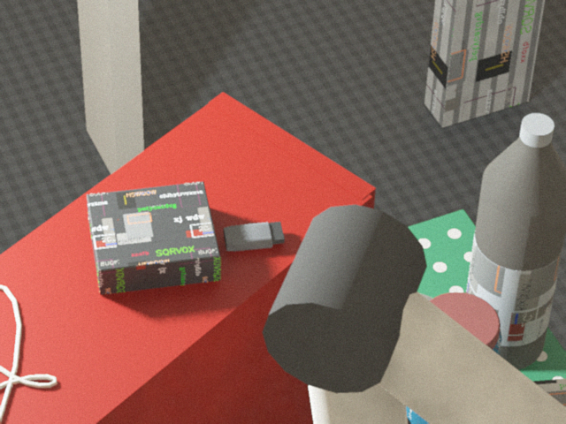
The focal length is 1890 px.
Question: Please determine how far apart the bottle located at (521, 238) and the plug located at (253, 236) are.
A) 0.32m B) 0.76m C) 0.49m D) 1.16m
Answer: C

Question: Which is further off, the plug located at (253, 236) or the bottle located at (521, 238)?
A) the plug B) the bottle
Answer: B

Question: What distance is the box located at (153, 238) from the camera at?
A) 1.36m B) 0.75m C) 2.46m D) 4.45m
Answer: A

